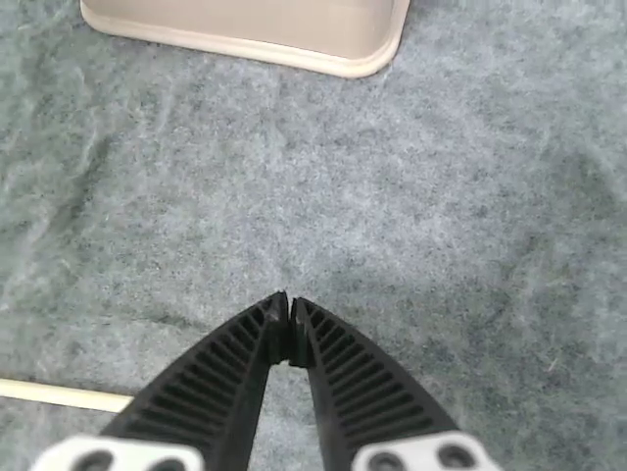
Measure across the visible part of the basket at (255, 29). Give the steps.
Physical size ≈ 11.6 cm
Edges: (133, 38), (400, 38)
Size in pixels = 400 − 133 = 267 px
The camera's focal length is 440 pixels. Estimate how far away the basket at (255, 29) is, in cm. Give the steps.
Depth = focal length × physical size ÷ size in pixels = 440 × 11.6 ÷ 267 = 19.1 cm
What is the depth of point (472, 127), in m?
0.17
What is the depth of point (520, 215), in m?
0.16
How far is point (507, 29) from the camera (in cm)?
18.2
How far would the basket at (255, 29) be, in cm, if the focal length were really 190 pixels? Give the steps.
Depth = focal length × physical size ÷ size in pixels = 190 × 11.6 ÷ 267 = 8.3 cm
